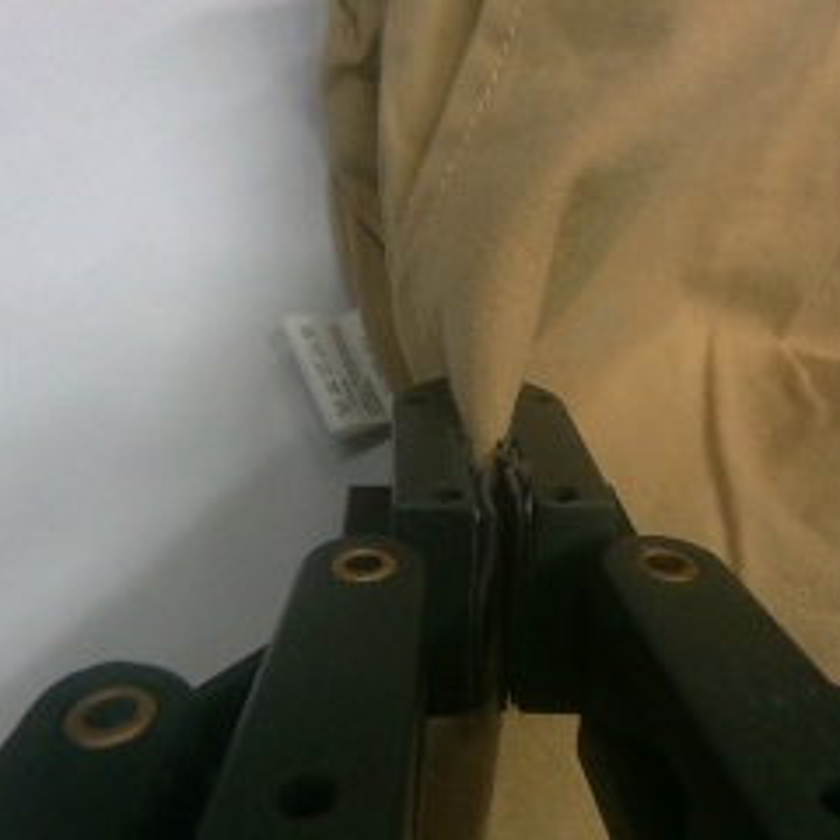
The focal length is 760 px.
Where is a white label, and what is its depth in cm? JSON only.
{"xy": [337, 372], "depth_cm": 15.1}
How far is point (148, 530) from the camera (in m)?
0.13
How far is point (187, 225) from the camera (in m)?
0.16
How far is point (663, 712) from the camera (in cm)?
6.1
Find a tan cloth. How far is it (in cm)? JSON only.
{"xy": [792, 264], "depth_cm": 18.3}
